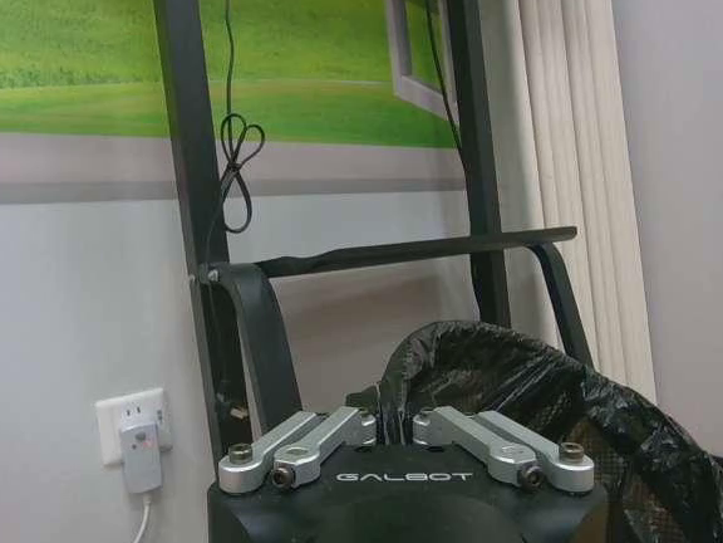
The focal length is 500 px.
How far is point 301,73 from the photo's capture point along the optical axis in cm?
82.3

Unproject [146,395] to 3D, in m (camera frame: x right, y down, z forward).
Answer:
(-0.290, 0.167, 0.659)

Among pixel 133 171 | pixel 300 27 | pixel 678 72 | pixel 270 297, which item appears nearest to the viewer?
pixel 270 297

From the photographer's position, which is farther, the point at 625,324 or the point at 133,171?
the point at 625,324

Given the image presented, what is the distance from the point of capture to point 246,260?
0.755 m

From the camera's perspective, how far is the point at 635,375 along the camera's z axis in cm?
108.3

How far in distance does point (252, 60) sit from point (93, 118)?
0.838 ft

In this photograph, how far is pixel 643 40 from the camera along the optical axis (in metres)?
1.097

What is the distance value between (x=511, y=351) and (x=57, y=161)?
0.601 metres

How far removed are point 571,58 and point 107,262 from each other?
3.100ft

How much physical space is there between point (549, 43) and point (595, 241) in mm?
406

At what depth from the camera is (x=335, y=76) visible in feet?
2.825

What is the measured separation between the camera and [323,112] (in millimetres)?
843

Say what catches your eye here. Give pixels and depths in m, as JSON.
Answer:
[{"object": "bin", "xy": [525, 396], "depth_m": 0.295}, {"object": "wall socket", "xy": [109, 431], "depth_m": 0.629}]

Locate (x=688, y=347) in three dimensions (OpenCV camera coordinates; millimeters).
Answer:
(734, 171, 1094)

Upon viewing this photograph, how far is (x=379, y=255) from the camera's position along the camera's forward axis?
1.677 feet

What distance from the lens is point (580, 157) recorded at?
1.017 metres

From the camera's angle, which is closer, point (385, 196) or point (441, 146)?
point (385, 196)
